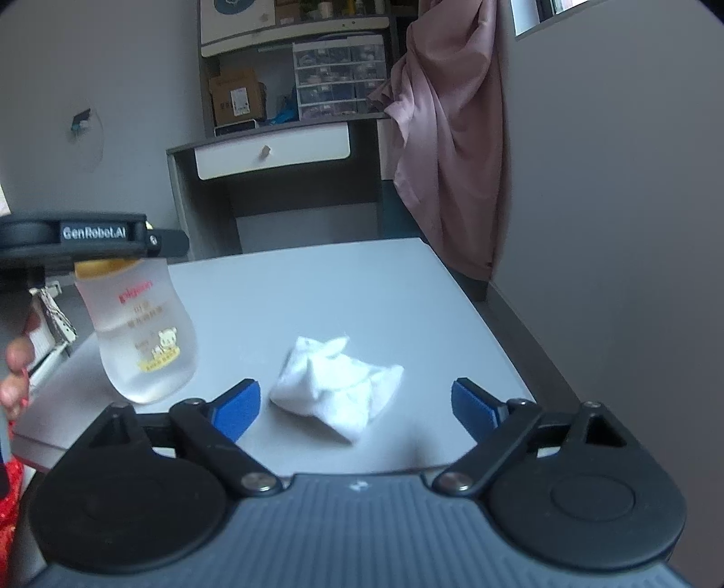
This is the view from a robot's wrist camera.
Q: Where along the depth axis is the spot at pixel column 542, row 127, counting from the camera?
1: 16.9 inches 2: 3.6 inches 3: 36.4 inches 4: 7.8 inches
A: 3: 36.4 inches
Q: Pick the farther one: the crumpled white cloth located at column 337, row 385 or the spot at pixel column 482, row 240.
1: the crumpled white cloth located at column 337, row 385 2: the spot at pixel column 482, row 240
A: 2: the spot at pixel column 482, row 240
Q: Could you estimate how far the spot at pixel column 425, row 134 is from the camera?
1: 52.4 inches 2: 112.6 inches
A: 1: 52.4 inches
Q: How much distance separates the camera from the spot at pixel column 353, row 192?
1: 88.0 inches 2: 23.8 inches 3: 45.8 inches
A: 1: 88.0 inches
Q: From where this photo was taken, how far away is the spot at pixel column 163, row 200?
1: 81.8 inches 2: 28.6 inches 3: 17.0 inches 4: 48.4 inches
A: 1: 81.8 inches
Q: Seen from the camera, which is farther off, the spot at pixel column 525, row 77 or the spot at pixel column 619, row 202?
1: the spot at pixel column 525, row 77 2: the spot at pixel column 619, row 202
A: 1: the spot at pixel column 525, row 77
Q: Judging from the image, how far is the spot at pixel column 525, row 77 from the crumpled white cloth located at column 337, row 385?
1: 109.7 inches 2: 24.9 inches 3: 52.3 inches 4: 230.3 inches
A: 3: 52.3 inches
